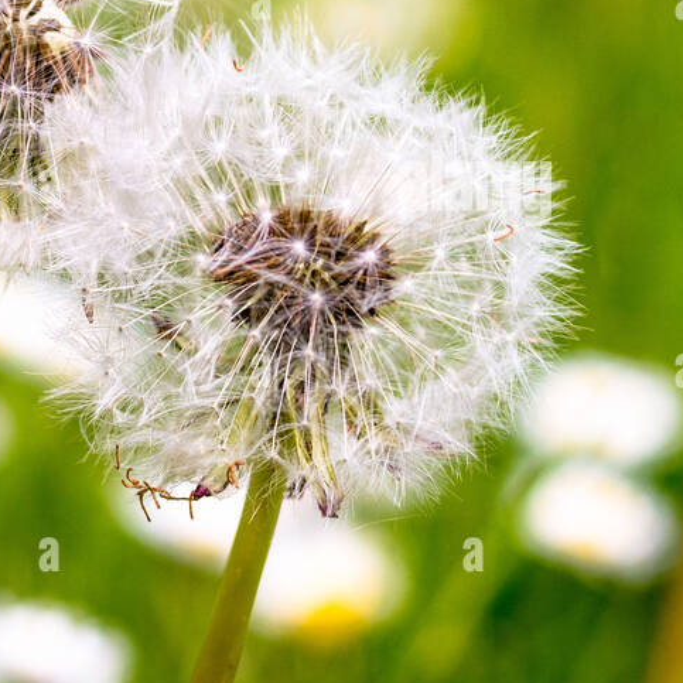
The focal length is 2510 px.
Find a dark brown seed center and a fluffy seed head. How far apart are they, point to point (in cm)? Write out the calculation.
Dark brown seed center: at (303, 276), depth ≈ 21.8 cm
Fluffy seed head: at (299, 267), depth ≈ 21.8 cm
Offset in the image plane ≈ 0.1 cm
Depth offset = 21.8 - 21.8 = 0.0 cm
Distance = sqrt(offset in the image plane^2 + depth offset^2) = sqrt(0.1^2 + 0.0^2) = 0.1 cm
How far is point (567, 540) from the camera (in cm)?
39.4
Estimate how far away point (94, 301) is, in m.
0.218
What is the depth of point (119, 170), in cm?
21.4
